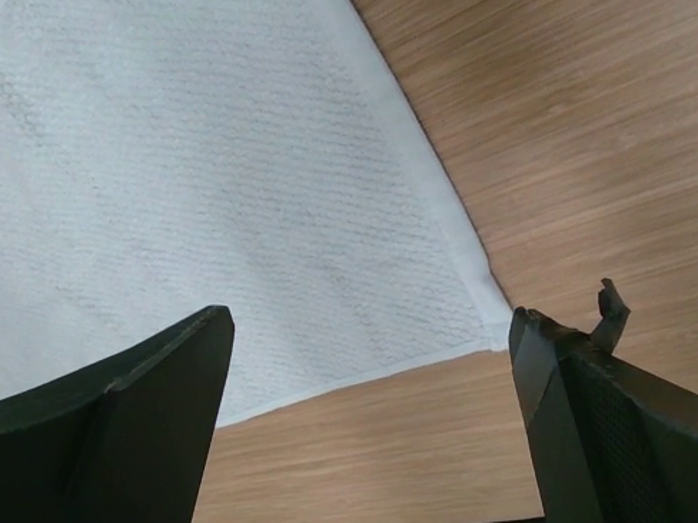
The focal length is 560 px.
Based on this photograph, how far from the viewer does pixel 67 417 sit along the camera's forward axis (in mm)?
77

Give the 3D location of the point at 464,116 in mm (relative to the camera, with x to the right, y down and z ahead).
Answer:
(43, -55, 208)

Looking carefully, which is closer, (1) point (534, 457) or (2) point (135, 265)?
(1) point (534, 457)

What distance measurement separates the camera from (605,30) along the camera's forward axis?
0.585ft

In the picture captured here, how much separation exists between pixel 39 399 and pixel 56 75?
0.21m

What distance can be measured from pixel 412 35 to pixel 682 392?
0.15 m

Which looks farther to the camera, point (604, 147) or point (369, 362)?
point (369, 362)

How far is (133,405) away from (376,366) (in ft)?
0.65

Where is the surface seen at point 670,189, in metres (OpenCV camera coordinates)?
(0.117, -0.026, 0.197)

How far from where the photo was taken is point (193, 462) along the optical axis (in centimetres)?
12.5

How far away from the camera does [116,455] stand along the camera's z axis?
0.09m

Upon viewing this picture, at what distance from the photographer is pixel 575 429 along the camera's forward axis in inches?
4.01

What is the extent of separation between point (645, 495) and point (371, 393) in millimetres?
225

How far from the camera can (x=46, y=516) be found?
7.1 centimetres

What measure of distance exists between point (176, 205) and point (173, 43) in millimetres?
76

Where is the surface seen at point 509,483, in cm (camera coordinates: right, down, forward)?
(8.7, 12.0, 29.8)

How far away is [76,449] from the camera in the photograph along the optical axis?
0.255ft

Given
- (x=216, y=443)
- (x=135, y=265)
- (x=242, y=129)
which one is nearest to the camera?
(x=242, y=129)

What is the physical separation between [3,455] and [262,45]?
0.19m

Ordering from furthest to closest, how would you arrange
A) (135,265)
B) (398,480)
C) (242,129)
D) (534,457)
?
(398,480) > (135,265) > (242,129) > (534,457)

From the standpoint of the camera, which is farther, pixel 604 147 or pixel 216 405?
pixel 604 147

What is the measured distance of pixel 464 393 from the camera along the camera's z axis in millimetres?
276

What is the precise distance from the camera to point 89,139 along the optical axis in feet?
0.88
